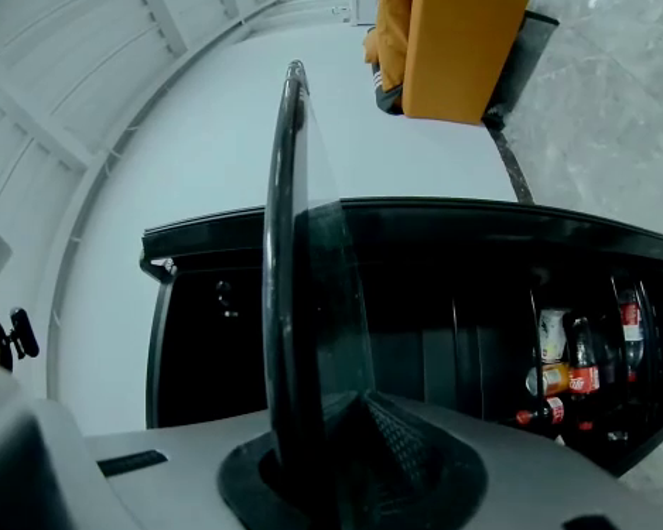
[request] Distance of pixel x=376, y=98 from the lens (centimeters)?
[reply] 89.5 cm.
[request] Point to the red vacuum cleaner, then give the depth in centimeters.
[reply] I don't see the red vacuum cleaner anywhere in the frame.
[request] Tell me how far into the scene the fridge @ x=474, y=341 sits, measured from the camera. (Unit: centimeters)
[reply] About 41.2 cm from the camera.
